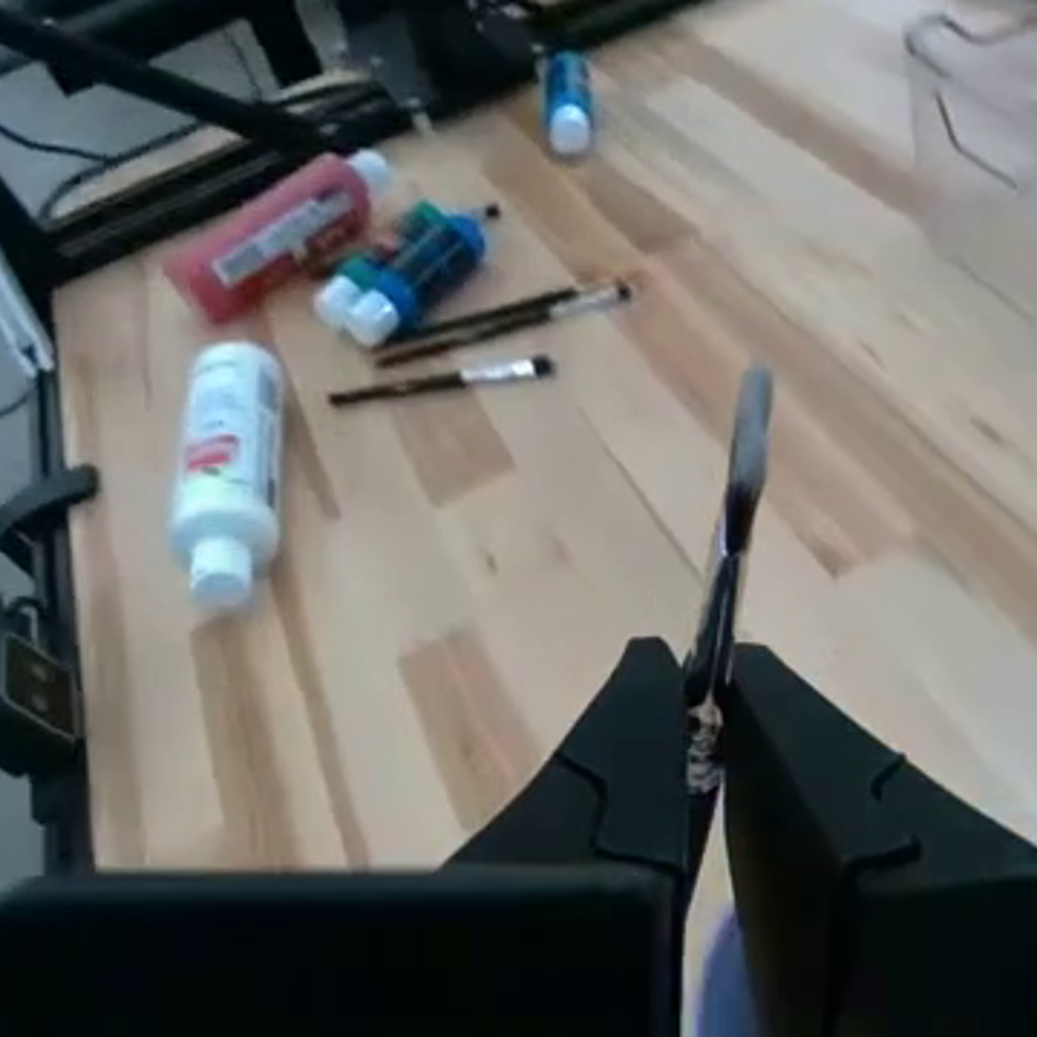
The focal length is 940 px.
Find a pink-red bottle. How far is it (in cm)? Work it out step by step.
Location: (301, 220)
Opposite edges: (189, 297), (386, 167)
Span in pixels = sqrt((386 - 189)^2 + (297 - 167)^2) = 236 px
Actual span ≈ 16.3 cm
Distance from the camera = focal length * actual span / span in pixels = 940 * 16.3 / 236 = 64.9 cm
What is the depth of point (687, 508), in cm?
43.2
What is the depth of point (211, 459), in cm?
45.1
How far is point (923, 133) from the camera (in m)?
0.581
